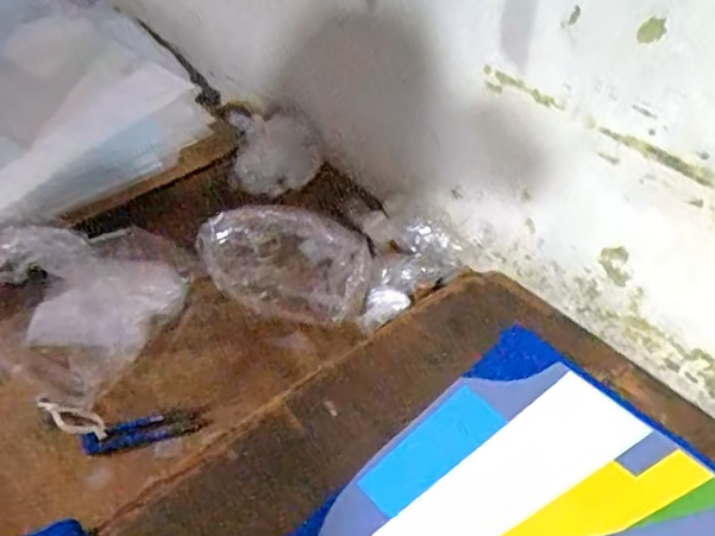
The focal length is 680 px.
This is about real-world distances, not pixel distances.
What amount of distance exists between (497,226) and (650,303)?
196 millimetres

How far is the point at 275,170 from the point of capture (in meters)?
0.926

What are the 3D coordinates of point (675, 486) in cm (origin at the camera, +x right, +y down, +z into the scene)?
(29.9, 20.6, 64.1)

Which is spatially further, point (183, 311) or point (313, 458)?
point (183, 311)

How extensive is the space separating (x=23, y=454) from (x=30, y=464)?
1.2cm

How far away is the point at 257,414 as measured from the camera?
0.686m

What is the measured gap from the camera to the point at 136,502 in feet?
2.025

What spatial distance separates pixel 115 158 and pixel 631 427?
2.201 feet

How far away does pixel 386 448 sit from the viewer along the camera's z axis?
25.32 inches

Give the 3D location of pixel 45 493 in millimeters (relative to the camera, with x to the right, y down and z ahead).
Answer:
(-298, 216, 639)

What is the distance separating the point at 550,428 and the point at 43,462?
19.67 inches

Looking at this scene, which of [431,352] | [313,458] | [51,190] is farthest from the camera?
[51,190]

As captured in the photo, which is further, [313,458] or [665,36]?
[313,458]

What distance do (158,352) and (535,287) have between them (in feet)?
1.464

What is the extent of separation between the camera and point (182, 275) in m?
0.780

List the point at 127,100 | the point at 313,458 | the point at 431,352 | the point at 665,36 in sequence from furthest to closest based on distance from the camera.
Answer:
the point at 127,100 > the point at 431,352 > the point at 313,458 > the point at 665,36

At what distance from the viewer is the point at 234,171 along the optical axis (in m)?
0.895

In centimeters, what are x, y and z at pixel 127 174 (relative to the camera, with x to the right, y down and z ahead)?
(-29.4, -12.0, 86.0)

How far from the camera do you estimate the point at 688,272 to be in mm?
663

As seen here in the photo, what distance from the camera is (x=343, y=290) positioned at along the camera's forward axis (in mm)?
796

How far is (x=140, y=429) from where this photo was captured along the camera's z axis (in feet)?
2.238

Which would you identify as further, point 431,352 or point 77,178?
point 77,178

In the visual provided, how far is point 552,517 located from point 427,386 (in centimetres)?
17.1
